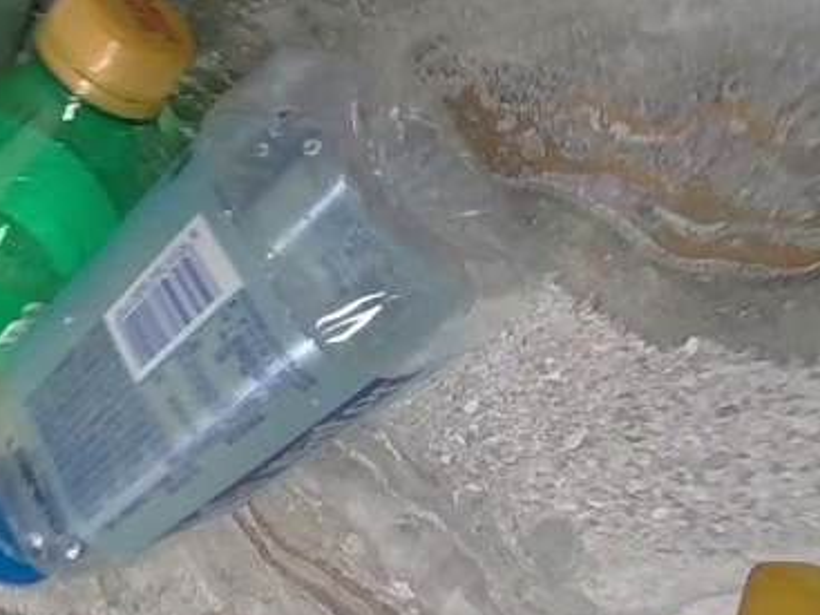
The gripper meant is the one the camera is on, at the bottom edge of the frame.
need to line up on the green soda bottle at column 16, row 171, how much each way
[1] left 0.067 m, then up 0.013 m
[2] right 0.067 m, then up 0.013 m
[1] left 0.067 m, then up 0.013 m
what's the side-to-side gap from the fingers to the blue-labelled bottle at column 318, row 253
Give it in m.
left 0.002 m
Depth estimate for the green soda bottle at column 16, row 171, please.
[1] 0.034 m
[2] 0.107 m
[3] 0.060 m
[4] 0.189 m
[4] 0.189 m
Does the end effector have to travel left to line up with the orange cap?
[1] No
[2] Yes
[2] Yes
